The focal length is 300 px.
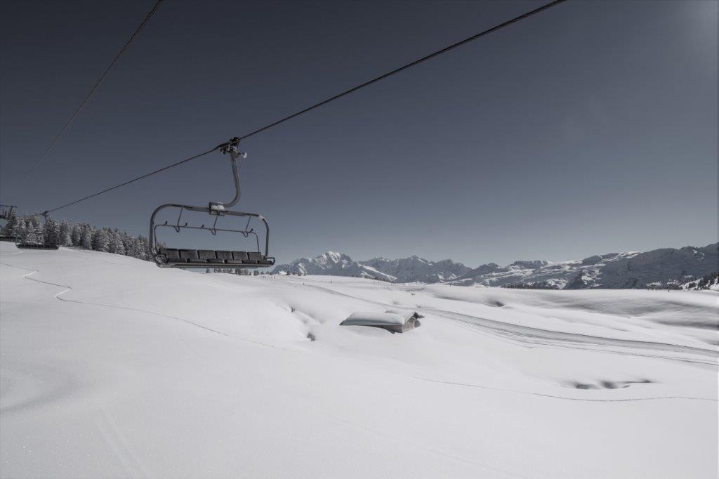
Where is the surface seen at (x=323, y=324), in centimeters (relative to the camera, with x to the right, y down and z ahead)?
(-292, 690, 2461)

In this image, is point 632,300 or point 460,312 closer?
point 460,312

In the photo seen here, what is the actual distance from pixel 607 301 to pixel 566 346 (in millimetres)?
46096

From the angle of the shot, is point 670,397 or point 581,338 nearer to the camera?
point 670,397

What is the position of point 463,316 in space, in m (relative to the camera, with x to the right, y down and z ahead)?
(15.59, 11.58, 45.84)

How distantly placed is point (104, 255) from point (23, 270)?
34.9 metres

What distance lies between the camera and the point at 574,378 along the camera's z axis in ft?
65.6

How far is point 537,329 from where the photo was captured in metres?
40.5

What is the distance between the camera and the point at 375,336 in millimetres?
22375

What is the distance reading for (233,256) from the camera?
8.48 m

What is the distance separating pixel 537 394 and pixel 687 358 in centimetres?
3148

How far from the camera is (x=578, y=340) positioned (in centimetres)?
3506

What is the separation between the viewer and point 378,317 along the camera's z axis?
24.3 meters

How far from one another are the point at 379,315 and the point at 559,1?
23.1 meters

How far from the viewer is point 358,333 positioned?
22719mm

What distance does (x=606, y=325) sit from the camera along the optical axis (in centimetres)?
4634

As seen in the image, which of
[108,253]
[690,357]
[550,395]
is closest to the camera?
[550,395]

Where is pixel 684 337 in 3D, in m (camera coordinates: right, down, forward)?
(44.33, 13.34, 41.47)

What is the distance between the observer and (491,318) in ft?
153

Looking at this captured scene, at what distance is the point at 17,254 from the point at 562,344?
217 ft

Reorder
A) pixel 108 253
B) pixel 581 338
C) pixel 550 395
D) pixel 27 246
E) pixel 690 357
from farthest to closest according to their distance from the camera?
1. pixel 108 253
2. pixel 581 338
3. pixel 690 357
4. pixel 27 246
5. pixel 550 395

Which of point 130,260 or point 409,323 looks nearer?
point 409,323

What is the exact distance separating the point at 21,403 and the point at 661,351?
46.0m
